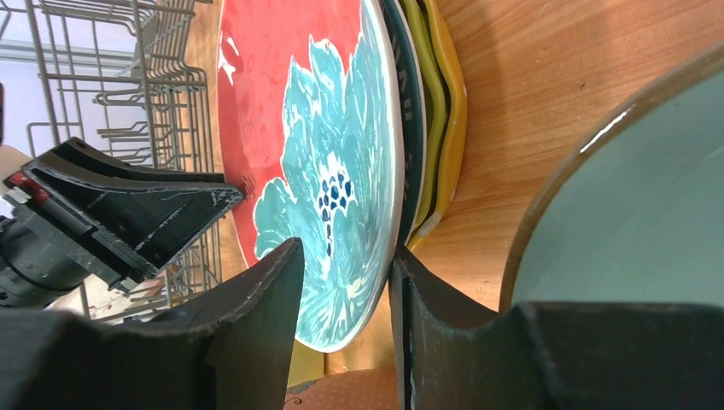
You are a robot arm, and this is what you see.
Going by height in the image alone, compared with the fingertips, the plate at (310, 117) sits higher.
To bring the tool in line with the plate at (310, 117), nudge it left.
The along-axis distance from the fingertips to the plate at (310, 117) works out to 3.0 inches.
